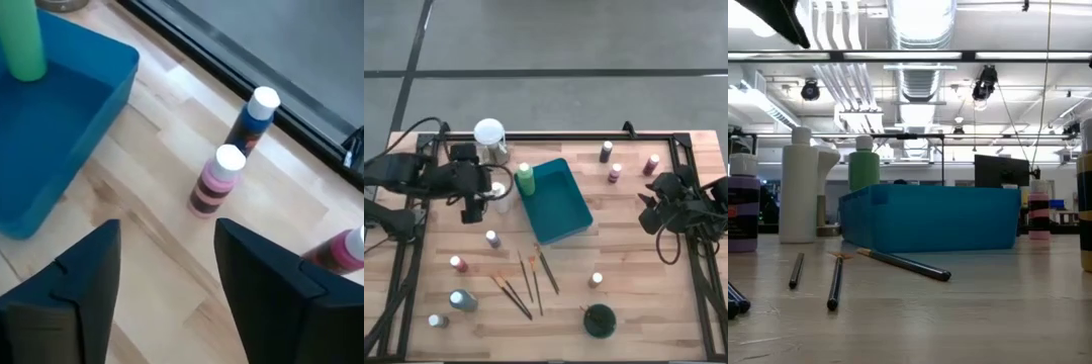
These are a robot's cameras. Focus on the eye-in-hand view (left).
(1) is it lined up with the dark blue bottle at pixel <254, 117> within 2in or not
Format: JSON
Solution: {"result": false}
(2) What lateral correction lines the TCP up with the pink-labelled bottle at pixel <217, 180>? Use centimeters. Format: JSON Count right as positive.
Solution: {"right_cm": 5.5}
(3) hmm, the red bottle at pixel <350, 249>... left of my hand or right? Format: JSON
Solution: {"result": "right"}
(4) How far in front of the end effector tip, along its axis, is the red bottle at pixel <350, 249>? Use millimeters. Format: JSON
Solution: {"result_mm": 141}
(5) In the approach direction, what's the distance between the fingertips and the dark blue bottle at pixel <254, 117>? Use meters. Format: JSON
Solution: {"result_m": 0.245}
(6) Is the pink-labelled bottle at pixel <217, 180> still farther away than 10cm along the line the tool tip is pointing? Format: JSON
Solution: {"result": true}
